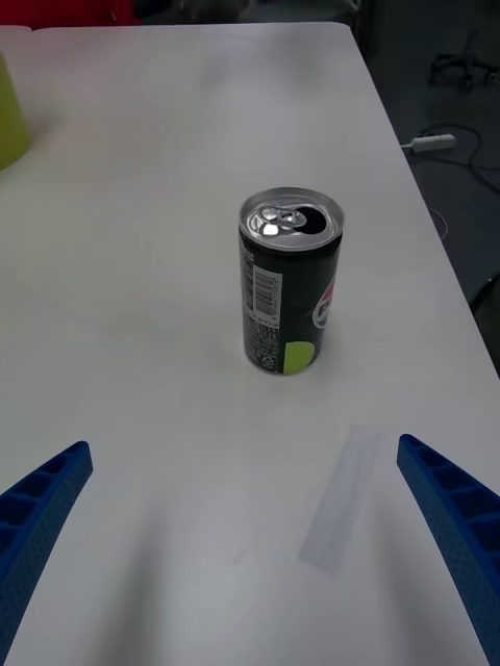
quick q: point (480, 276) under 26 in from the cam? (Y/N) -> N
Note to self: check how much farther point (222, 374) is from the camera than point (331, 648). Reply in plain English. -> 3.6 in, approximately.
What's the distance to point (116, 74) from the camera position? Reply in plain English. -> 24.1 in, roughly.
How far away does point (60, 441) sit from the point where this was shot? Reply in plain English. -> Looks like 9.2 in.
Which of point (255, 502) and point (348, 10) is at the greater distance from the camera? Reply in plain English. -> Farther: point (348, 10)
What is the distance between point (222, 374) and point (348, 10), measured point to point? Reply in plain English. -> Approximately 99.6 in.
